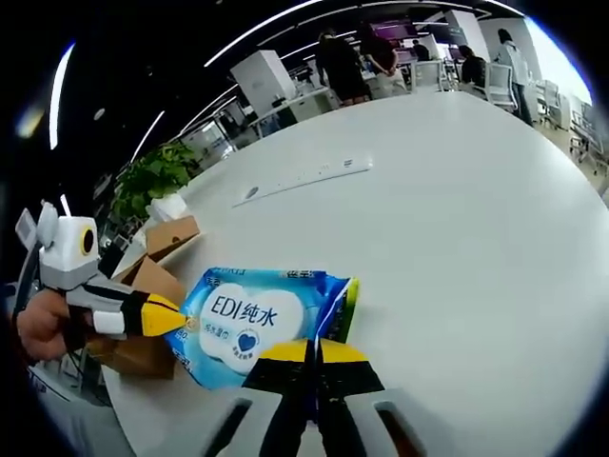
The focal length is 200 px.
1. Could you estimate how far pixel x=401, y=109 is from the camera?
approx. 0.436 meters
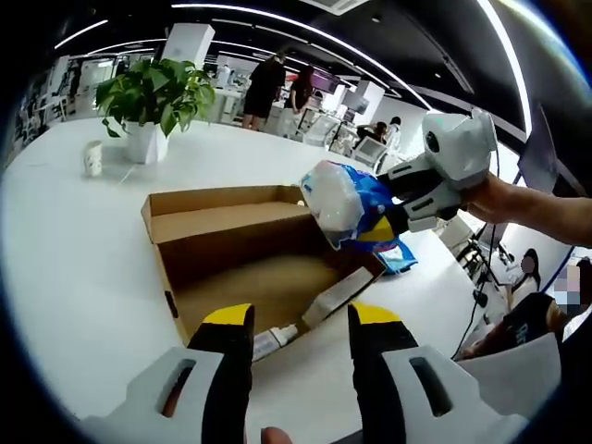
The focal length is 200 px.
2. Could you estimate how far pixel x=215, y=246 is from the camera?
approx. 0.233 meters
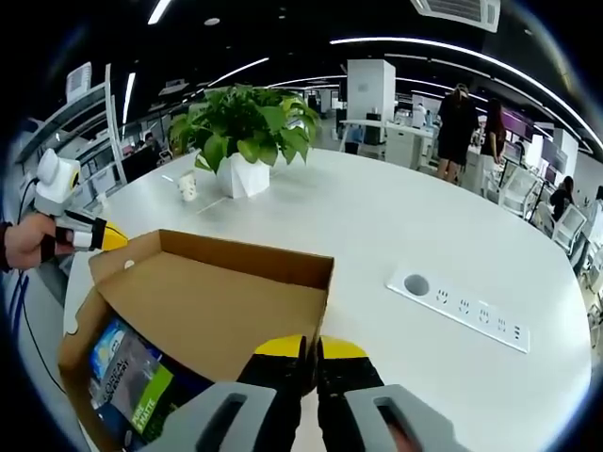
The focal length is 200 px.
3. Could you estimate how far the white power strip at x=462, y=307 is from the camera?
approx. 0.217 meters
